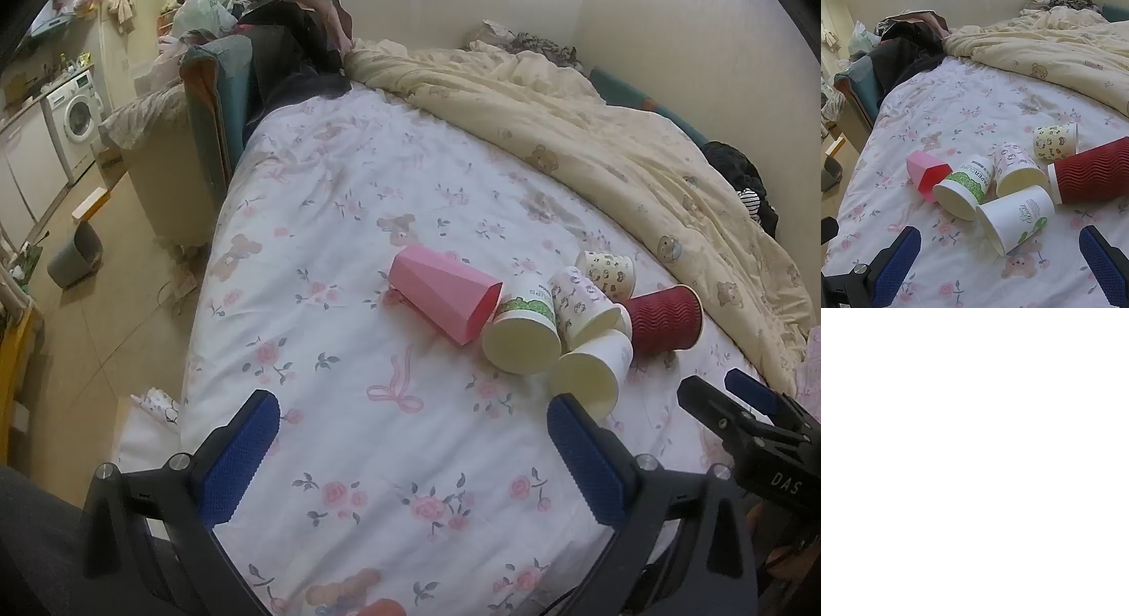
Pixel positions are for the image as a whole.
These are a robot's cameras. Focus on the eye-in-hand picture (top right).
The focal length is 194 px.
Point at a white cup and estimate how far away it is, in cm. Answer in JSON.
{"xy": [1018, 217], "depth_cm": 20.8}
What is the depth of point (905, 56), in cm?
77.4
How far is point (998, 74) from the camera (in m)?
0.57
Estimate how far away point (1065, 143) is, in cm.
27.9
